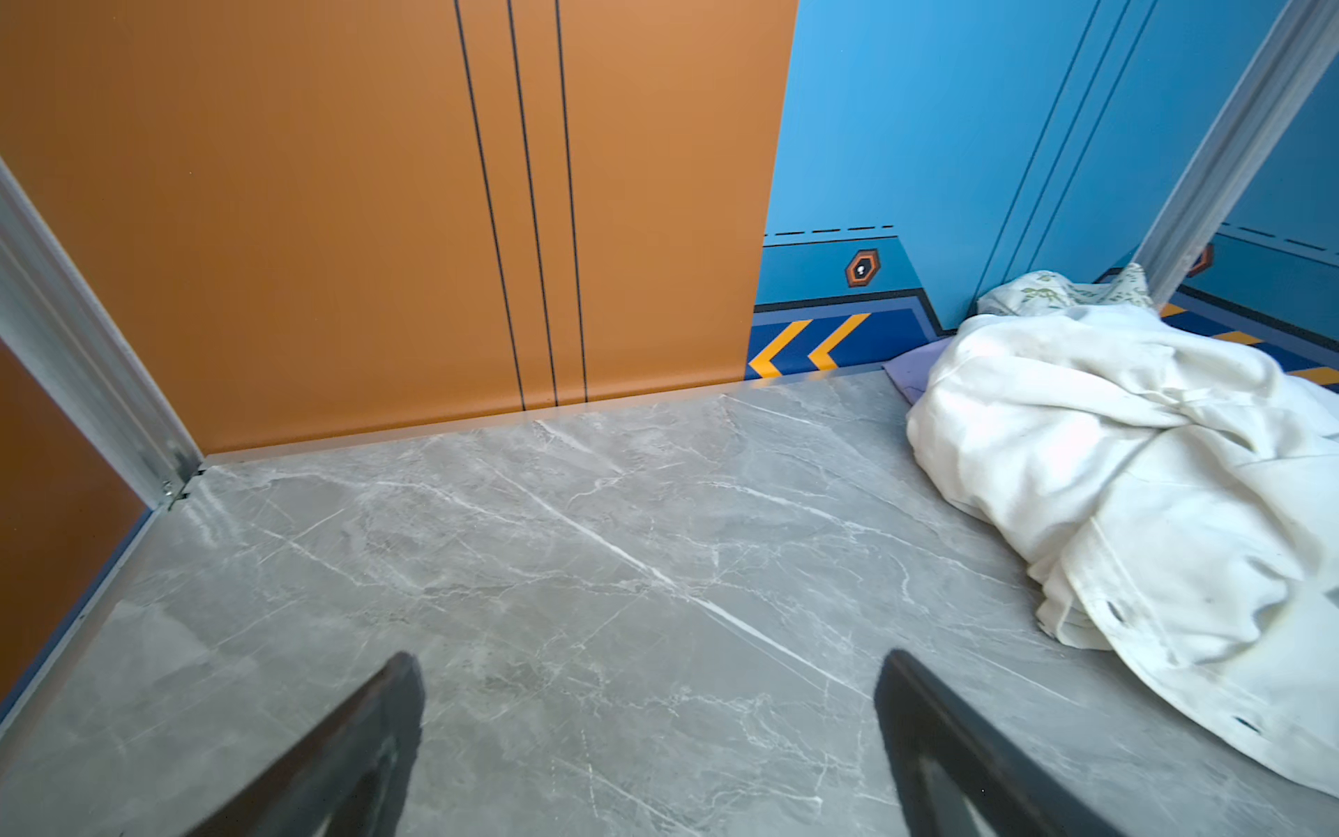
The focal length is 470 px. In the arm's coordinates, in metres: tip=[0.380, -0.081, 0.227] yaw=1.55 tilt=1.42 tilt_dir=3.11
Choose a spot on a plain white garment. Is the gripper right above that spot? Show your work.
Plain white garment: pixel (1132, 440)
Spot straight below the gripper: below the image
Offset right in the image ~ 0.354 m
Offset up in the image ~ 0.212 m
Image right, in the arm's axes = (cos(yaw), sin(yaw)) = (cos(1.55), sin(1.55)) = (0.021, 1.000)
Image up, in the arm's axes = (-sin(yaw), cos(yaw)) = (-1.000, 0.021)
Move = offset right * image right + offset up * image up = 0.354 * (0.021, 1.000) + 0.212 * (-1.000, 0.021) = (-0.205, 0.358) m
Target = tip + move = (0.380, -0.081) + (-0.205, 0.358) = (0.175, 0.277) m
Length of the move = sqrt((-0.205)**2 + 0.358**2) = 0.413 m
Lined up (within 0.02 m)? 0.413 >= 0.02, so no
